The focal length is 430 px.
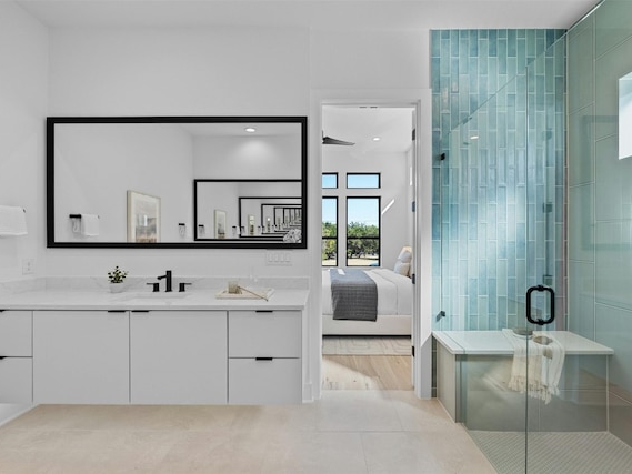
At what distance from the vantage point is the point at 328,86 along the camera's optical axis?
3.09 m

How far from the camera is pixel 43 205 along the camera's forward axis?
307cm

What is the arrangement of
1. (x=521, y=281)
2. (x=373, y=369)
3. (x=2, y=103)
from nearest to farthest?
(x=521, y=281) < (x=2, y=103) < (x=373, y=369)

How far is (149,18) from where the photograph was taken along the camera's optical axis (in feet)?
9.64

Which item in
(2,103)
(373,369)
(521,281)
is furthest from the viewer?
(373,369)

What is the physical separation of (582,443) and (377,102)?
2367 mm

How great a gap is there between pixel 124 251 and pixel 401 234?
5.55m

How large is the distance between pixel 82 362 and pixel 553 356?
7.60ft

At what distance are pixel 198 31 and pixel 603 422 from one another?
3175mm

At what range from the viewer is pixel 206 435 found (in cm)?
260

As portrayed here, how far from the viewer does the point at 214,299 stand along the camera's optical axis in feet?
8.45

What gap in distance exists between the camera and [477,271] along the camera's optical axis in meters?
2.62

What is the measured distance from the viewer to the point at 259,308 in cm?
235

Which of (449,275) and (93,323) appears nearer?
(93,323)

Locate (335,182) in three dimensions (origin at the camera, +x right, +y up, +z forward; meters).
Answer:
(0.36, 0.98, 7.82)

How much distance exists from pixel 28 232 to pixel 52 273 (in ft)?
1.10

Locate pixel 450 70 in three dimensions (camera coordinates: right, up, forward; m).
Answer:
(0.95, 1.18, 3.08)

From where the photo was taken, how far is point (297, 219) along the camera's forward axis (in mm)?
3062

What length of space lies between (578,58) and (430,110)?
1.48 m

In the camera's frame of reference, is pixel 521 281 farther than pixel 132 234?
No

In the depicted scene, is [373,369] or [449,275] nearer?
[449,275]

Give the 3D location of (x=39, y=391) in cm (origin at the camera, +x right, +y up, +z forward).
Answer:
(-149, -83, 236)

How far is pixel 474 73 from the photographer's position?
3069mm
